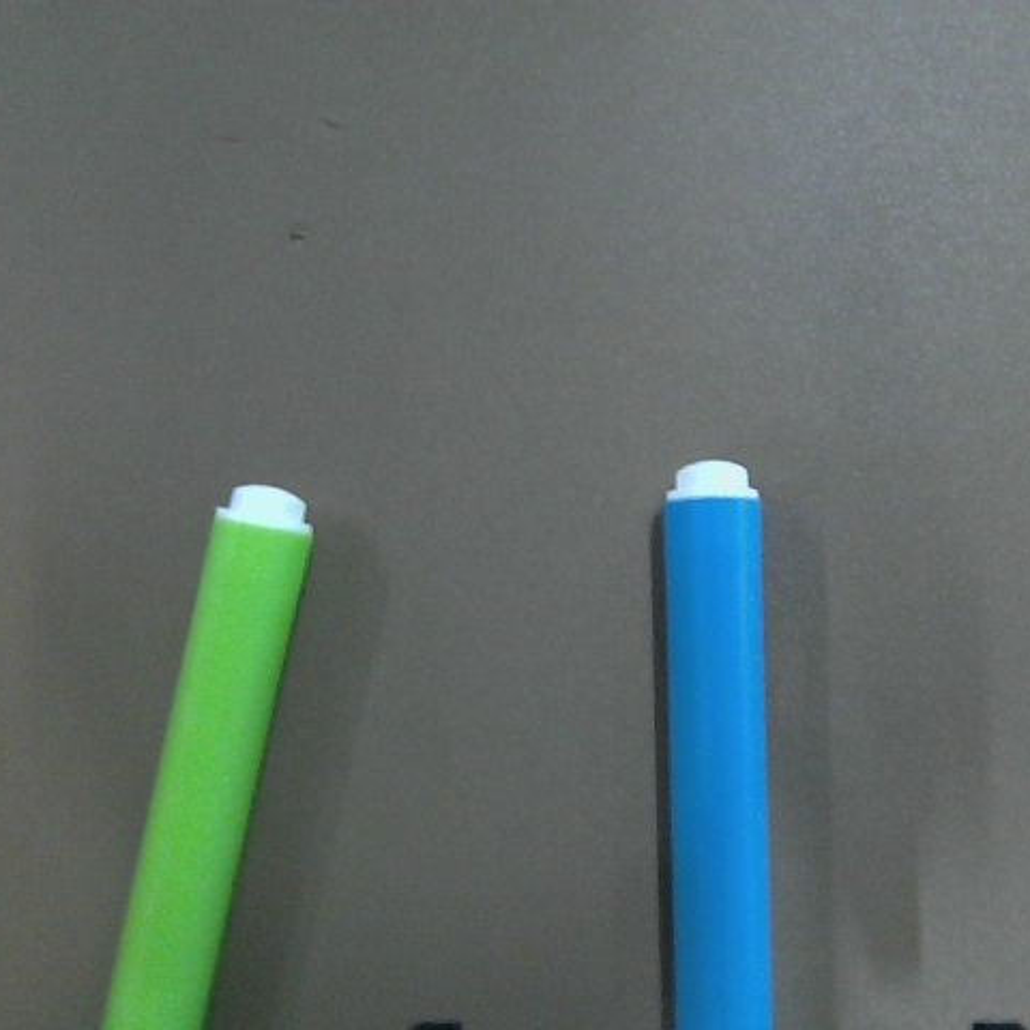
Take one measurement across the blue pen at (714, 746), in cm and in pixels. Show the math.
True size ≈ 1.6 cm
Endpoints: (665, 747), (766, 745)
Size in pixels = √((766 − 665)² + (747 − 745)²) = 101 px
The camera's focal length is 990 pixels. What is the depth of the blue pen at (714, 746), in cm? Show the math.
Distance from the camera = focal length × true size / size in pixels = 990 × 1.6 / 101 = 15.7 cm
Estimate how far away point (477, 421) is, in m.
0.17
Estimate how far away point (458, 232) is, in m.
0.17
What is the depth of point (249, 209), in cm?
17.6
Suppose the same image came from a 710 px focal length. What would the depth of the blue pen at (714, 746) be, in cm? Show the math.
Distance from the camera = focal length × true size / size in pixels = 710 × 1.6 / 101 = 11.2 cm
